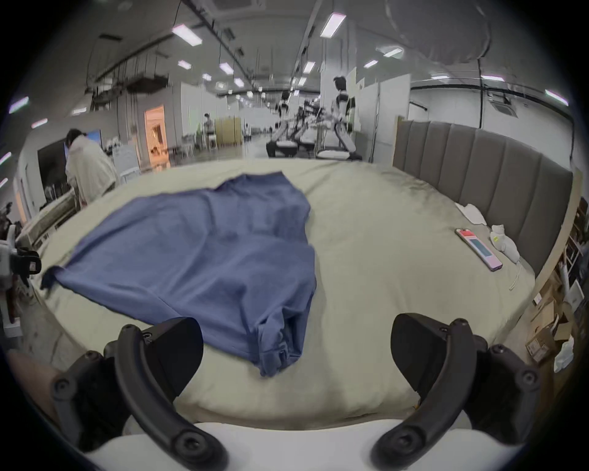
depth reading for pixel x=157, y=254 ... 24.7cm
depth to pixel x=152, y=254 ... 24.6cm
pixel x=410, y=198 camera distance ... 51.7cm
